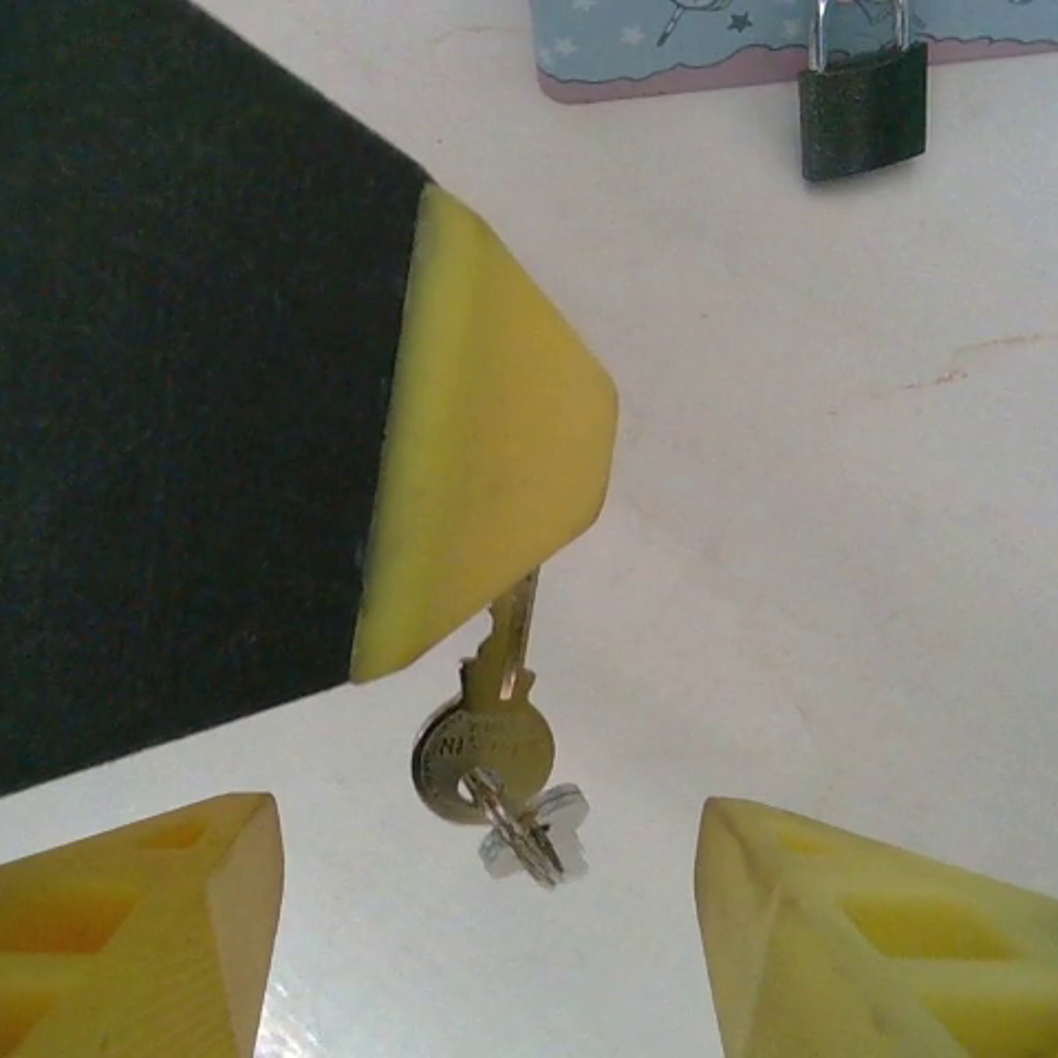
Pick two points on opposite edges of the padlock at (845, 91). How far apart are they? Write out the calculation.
Physical size ≈ 3.4 cm
Opposite edges: (799, 91), (926, 91)
Apparent size = 926 - 799 = 127 px
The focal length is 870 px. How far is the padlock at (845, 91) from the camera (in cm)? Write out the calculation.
Depth = focal length · physical size / apparent size = 870 · 3.4 / 127 = 23.3 cm
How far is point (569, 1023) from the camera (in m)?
0.198
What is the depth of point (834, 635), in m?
0.212
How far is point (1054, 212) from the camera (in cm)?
23.5
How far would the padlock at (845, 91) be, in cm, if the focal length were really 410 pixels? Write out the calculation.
Depth = focal length · physical size / apparent size = 410 · 3.4 / 127 = 11.0 cm
